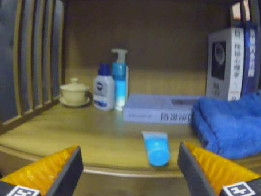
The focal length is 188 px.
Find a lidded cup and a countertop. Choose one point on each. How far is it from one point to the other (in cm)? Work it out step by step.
Lidded cup: pixel (74, 92), depth ~ 49.5 cm
Countertop: pixel (81, 133), depth ~ 34.4 cm
Gap across the image ~ 9.9 cm
Depth gap = 49.5 - 34.4 = 15.1 cm
Total distance = sqrt(gap across the image**2 + depth gap**2) = sqrt(9.9**2 + 15.1**2) = 18.1 cm
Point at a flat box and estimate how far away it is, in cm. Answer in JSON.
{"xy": [159, 108], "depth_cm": 42.3}
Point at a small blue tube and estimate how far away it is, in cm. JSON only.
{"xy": [156, 148], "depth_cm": 23.5}
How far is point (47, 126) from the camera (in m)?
0.360
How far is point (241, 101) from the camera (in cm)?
35.2
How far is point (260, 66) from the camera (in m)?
0.364
